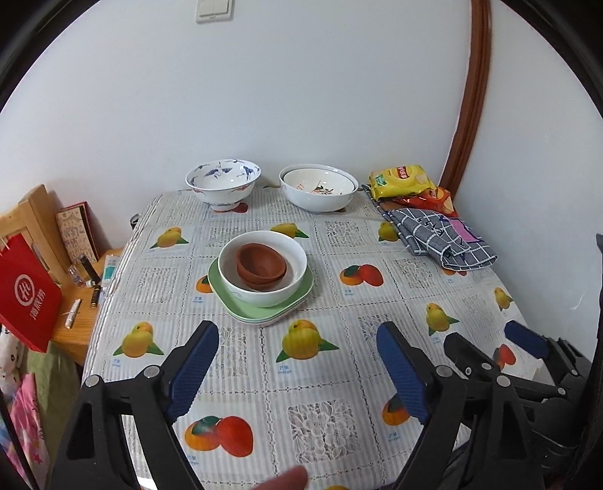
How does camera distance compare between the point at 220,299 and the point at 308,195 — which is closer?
the point at 220,299

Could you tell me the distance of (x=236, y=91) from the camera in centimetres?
45.1

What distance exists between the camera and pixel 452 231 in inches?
19.54

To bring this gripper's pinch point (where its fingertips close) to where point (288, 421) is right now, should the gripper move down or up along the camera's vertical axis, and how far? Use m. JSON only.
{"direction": "down", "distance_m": 0.153}

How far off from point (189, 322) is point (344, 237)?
1.130 ft

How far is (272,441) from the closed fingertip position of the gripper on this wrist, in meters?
0.189

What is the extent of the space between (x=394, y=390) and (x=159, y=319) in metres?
0.354

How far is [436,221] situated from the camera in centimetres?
50.4

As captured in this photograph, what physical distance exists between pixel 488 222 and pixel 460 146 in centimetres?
28.3

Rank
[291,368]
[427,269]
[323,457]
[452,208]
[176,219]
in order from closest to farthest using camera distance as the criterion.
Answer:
[323,457]
[291,368]
[427,269]
[176,219]
[452,208]

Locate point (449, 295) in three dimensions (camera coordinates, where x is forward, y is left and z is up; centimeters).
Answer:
(39.2, -30.4, -6.7)

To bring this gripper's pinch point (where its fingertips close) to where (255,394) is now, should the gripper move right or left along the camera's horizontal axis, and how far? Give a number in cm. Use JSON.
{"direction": "left", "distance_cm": 5.1}

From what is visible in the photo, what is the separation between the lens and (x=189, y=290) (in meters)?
0.349

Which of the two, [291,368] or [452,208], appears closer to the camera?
[291,368]

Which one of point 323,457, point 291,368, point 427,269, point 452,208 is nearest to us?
point 323,457

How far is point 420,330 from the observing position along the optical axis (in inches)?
13.08

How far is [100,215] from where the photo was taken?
1.843 ft

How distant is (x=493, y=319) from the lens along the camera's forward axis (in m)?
0.349

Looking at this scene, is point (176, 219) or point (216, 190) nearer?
point (216, 190)

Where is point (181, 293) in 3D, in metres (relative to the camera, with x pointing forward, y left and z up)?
(0.343, 0.189, -0.050)

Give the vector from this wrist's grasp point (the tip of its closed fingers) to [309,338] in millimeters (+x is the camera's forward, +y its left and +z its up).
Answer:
(183, -16, -72)

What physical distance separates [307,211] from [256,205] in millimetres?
126

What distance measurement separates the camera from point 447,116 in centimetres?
54.4

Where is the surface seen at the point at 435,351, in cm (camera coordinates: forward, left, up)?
(30.1, -21.8, -14.1)

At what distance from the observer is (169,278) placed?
0.361m

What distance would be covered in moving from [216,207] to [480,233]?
0.822 metres

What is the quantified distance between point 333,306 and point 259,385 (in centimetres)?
16.7
